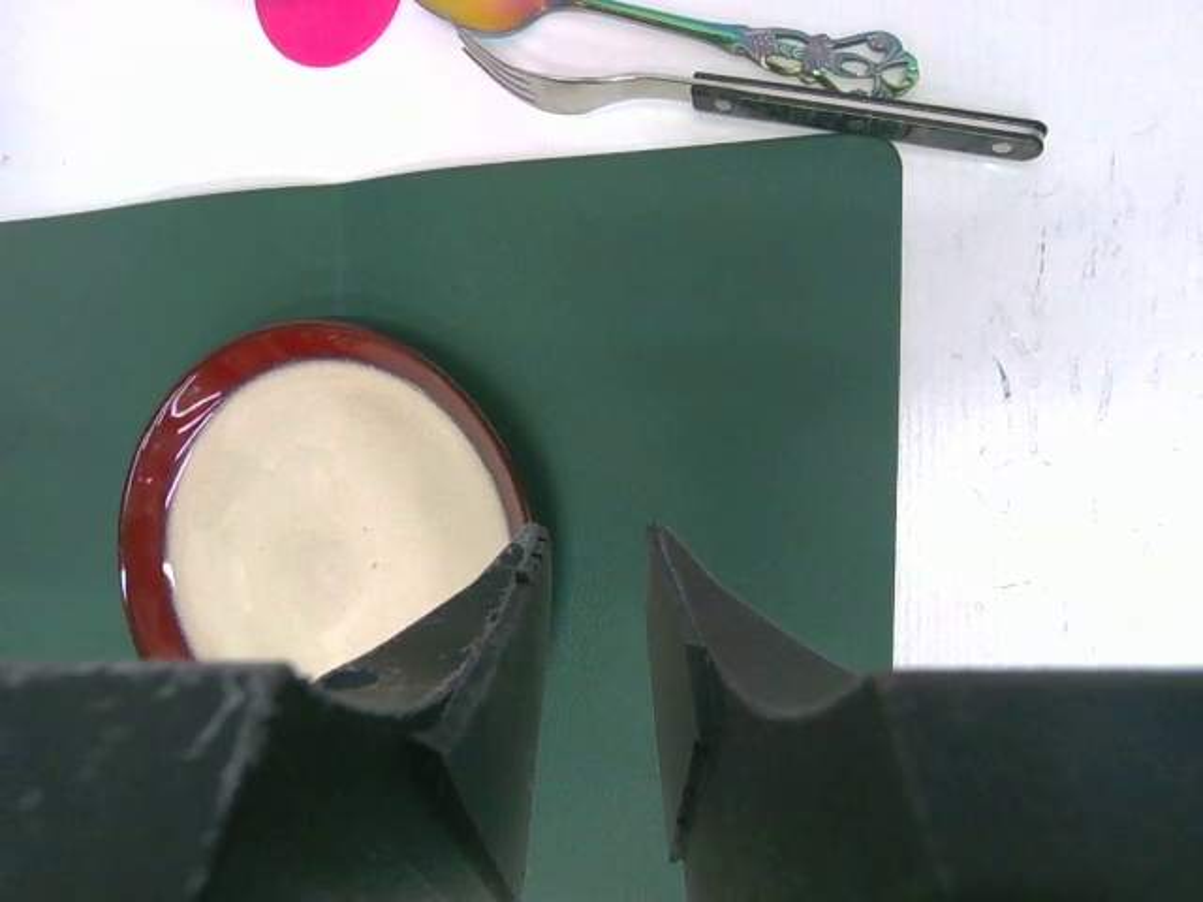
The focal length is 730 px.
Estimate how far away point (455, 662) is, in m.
0.080
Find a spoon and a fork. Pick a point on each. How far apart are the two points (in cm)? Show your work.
Spoon: at (867, 64), depth ≈ 24.8 cm
Fork: at (895, 121), depth ≈ 23.9 cm
Offset across the image ≈ 2.4 cm
Depth offset = 24.8 − 23.9 = 0.9 cm
Distance = √(offset across the image² + depth offset²) = √(2.4² + 0.9²) = 2.6 cm
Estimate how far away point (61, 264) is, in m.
0.357
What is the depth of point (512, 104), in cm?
28.7
